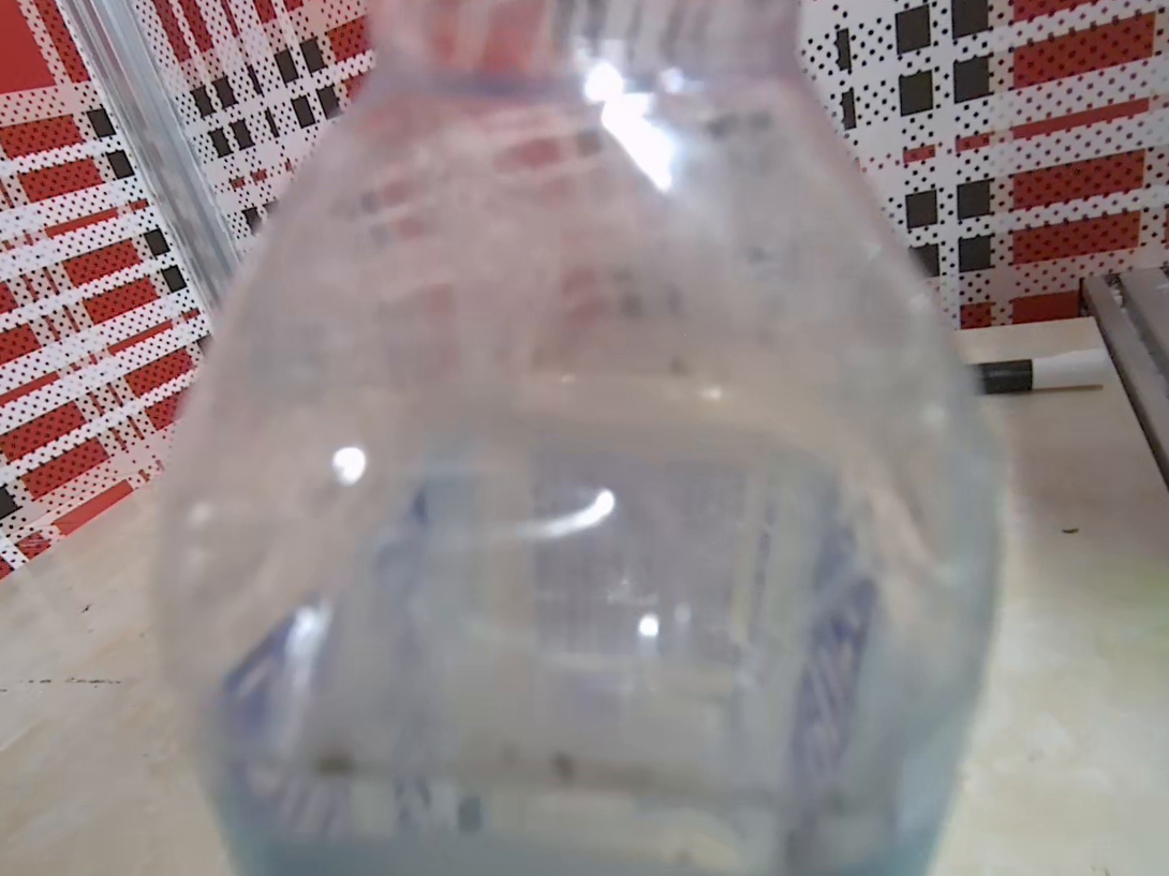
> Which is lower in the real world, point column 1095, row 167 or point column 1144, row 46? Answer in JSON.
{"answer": "point column 1095, row 167"}
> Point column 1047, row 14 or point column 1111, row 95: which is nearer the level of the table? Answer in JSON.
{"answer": "point column 1111, row 95"}
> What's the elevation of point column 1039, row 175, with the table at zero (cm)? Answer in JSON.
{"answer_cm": 6.7}
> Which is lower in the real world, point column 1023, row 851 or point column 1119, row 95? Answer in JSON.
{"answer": "point column 1023, row 851"}
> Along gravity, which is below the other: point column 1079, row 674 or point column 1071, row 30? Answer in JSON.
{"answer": "point column 1079, row 674"}
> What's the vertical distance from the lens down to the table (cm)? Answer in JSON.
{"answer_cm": 19.1}
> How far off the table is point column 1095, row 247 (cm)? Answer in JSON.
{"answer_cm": 1.9}
